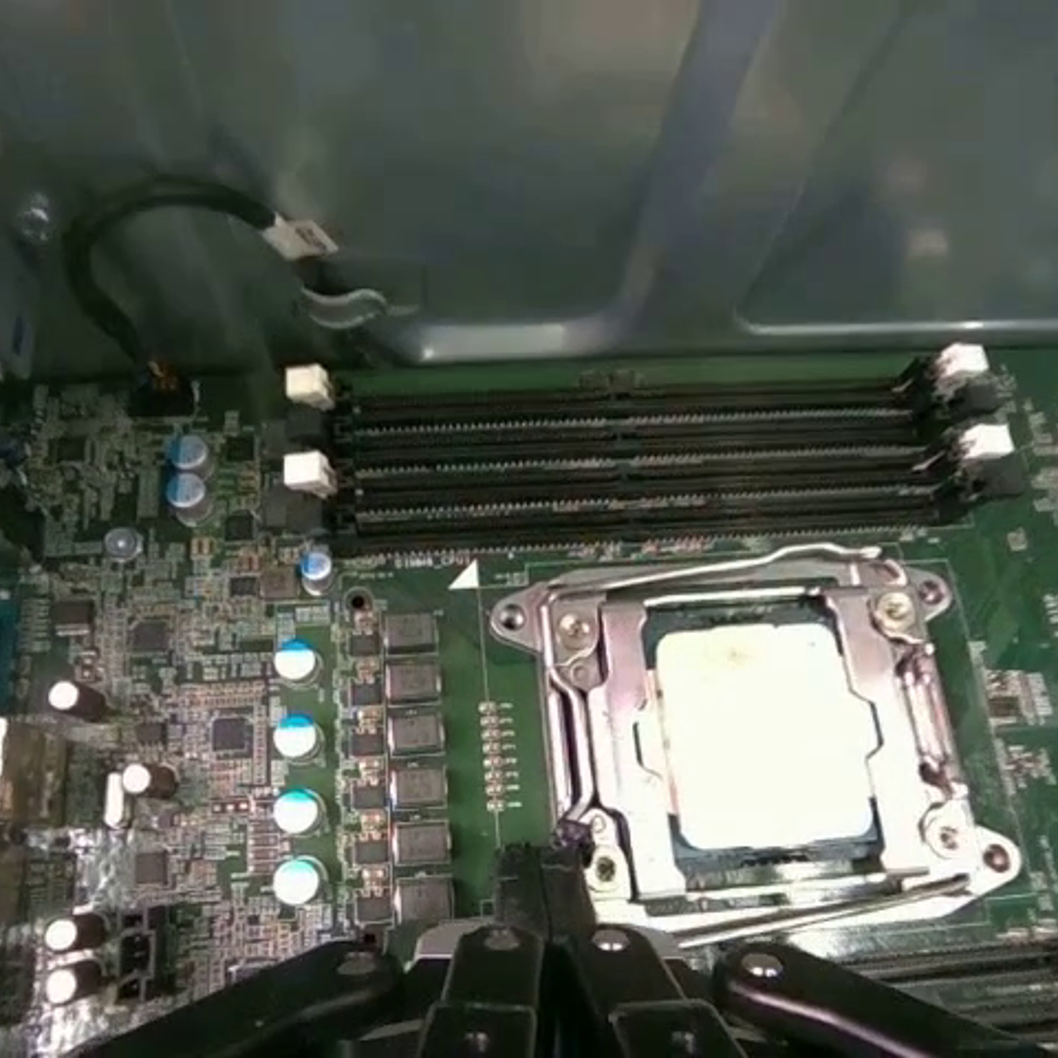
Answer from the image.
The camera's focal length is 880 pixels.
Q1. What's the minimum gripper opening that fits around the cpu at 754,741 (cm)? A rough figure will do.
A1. 4 cm

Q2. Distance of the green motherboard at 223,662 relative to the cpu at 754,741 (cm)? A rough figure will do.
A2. 11 cm

